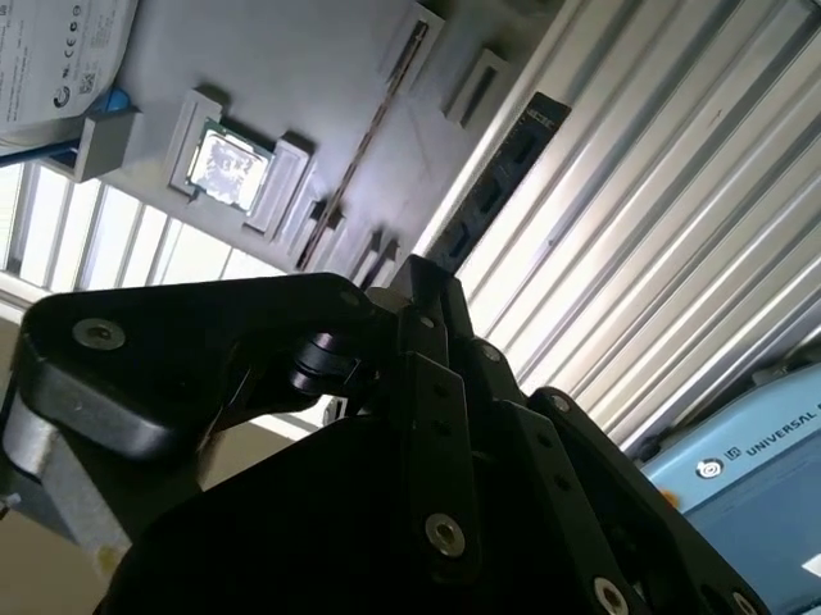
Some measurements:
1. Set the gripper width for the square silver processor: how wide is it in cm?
approx. 3.5 centimetres
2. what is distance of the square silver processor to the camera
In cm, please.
approx. 25.7 centimetres
